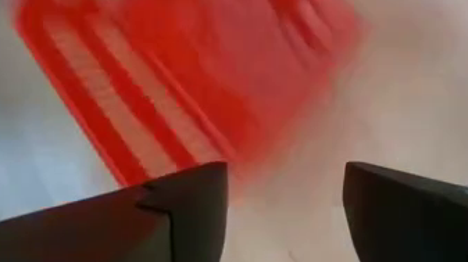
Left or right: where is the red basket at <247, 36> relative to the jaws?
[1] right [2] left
[2] left
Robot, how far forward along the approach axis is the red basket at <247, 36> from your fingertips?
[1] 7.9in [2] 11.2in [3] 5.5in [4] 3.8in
[3] 5.5in
